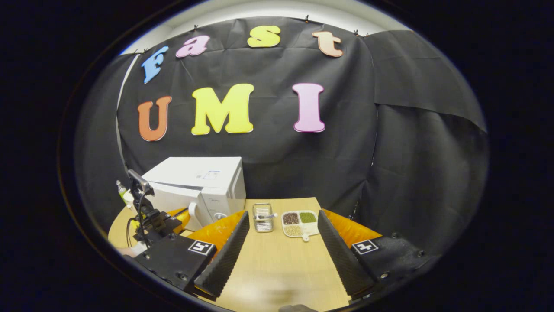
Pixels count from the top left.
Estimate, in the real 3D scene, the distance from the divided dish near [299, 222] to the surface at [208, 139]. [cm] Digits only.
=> 63.6
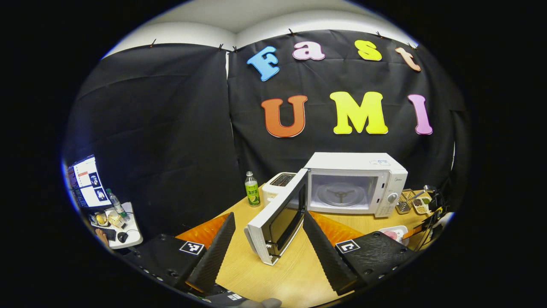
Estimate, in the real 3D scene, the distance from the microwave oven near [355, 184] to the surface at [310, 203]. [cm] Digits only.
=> 27.0
